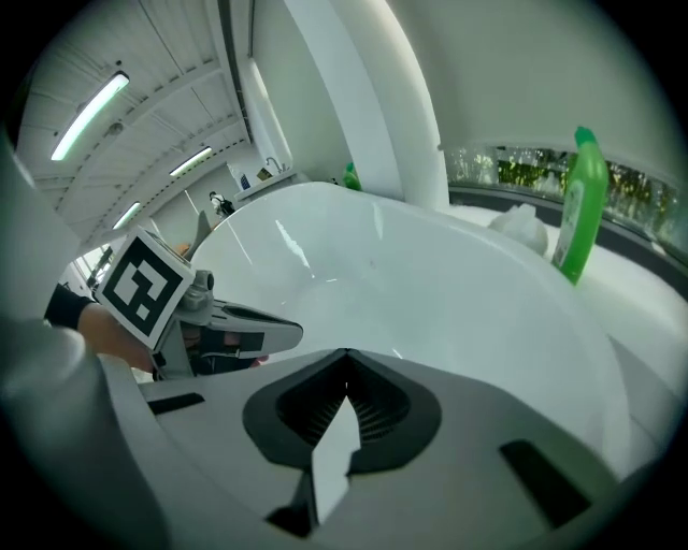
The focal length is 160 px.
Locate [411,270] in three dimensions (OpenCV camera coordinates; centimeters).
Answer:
(13.3, -0.1, 31.7)

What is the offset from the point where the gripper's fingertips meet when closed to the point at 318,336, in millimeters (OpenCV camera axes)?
(-98, 203, 492)

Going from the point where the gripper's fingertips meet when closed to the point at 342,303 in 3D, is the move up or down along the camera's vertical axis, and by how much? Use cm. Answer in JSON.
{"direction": "down", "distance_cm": 8.7}

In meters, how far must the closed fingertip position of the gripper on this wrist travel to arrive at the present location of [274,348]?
0.083

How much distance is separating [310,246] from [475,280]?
0.788m

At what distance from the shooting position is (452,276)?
0.217 m

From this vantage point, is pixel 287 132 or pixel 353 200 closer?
pixel 353 200

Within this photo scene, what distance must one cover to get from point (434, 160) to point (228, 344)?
55.1cm

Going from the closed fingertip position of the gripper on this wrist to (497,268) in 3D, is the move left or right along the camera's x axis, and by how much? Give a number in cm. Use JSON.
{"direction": "right", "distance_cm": 17.5}

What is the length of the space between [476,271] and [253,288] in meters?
0.875

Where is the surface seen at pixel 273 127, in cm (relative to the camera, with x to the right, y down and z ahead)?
(-76.5, -152.1, 130.6)

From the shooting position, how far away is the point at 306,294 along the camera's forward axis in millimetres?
810

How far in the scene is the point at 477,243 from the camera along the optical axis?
0.161 metres

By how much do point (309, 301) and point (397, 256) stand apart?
0.541 metres

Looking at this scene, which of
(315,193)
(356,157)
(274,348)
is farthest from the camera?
(315,193)

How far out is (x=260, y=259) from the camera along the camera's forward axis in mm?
821

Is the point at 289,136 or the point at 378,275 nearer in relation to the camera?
the point at 378,275

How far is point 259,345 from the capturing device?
0.136 m

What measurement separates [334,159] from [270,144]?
117.5cm

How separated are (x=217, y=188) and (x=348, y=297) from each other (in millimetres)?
5295

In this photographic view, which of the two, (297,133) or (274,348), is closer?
(274,348)

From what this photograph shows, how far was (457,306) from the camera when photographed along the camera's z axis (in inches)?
8.65

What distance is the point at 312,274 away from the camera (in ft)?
2.851

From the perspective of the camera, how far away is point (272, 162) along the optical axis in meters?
1.248

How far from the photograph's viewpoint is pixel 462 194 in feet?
1.418

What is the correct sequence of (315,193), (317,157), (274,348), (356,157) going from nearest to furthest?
(274,348) → (356,157) → (315,193) → (317,157)

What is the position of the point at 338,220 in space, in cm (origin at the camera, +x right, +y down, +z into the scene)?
(-3.1, -20.0, 63.7)
